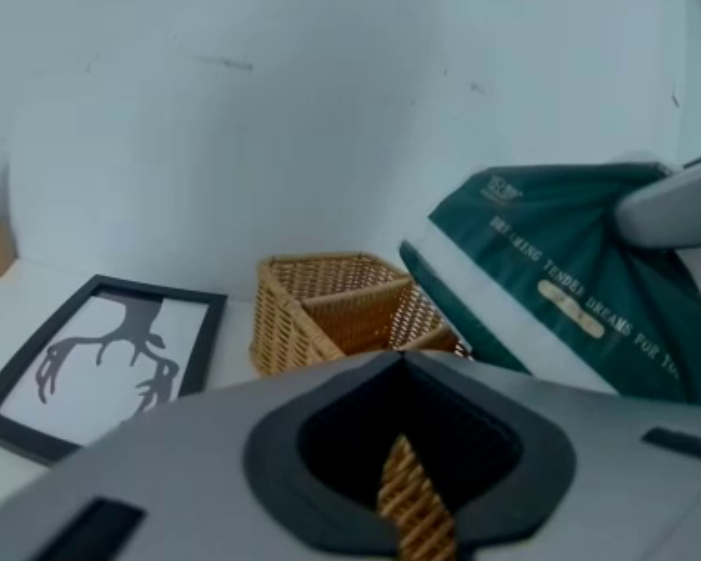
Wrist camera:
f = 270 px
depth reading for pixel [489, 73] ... 248 millimeters
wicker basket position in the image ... [333, 311]
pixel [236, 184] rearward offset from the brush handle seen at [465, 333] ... no brush handle in this image
